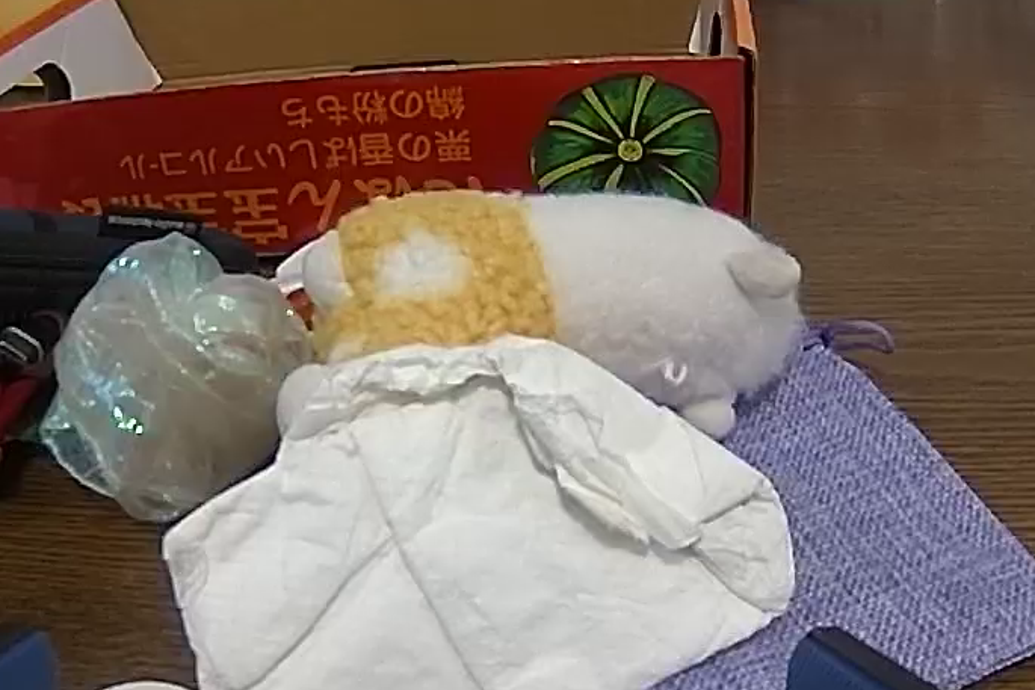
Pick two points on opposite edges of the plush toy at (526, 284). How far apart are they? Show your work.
Real span ≈ 12.1 cm
Edge pixels: (314, 244), (802, 338)
Apparent span = √((802 − 314)² + (338 − 244)²) = 497 px
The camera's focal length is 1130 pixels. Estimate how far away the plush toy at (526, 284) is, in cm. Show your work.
Distance = focal length × real span ÷ apparent span = 1130 × 12.1 ÷ 497 = 27.5 cm
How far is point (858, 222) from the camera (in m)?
0.373
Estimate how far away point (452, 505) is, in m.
0.208
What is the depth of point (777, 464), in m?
0.262
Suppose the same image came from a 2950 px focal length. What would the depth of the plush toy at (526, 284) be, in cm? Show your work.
Distance = focal length × real span ÷ apparent span = 2950 × 12.1 ÷ 497 = 71.8 cm
